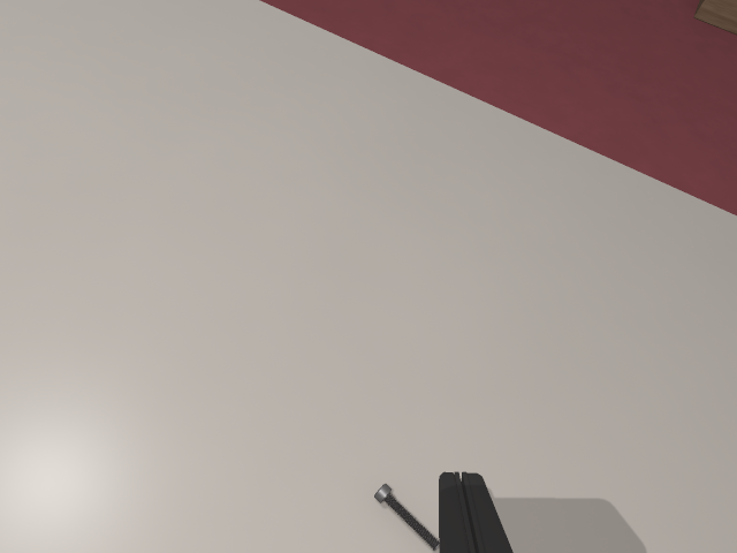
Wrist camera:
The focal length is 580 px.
> Checking: how far is the spot at pixel x=715, y=389 from the bolt at pixel x=405, y=515? Give it in cm. Tell me briefly.
Roughly 15.1 cm in a straight line.
> Checking: how far is the spot at pixel x=129, y=351 from the spot at pixel x=346, y=447? Give it in cm. Tell me briefly.
Roughly 9.0 cm in a straight line.
> Checking: how far is the spot at pixel x=185, y=196 from the spot at pixel x=166, y=171? Give it in cm. Tell me briefly.
Roughly 1.9 cm in a straight line.
> Checking: how far is the spot at pixel x=99, y=354 from the spot at pixel x=473, y=176? Give it in cm. Tell me briefly.
Roughly 19.7 cm in a straight line.
> Would you say the bolt at pixel x=405, y=515 sits under 8 cm away from the camera? True or false?
false
> What distance is the spot at pixel x=129, y=351 from the camera at? Give it in cm. Tell me briefly.
Close to 22.2 cm.
> How far is the spot at pixel x=185, y=196 from where the picture was taken? Give it in cm. Tell me briefly.
Roughly 27.0 cm.
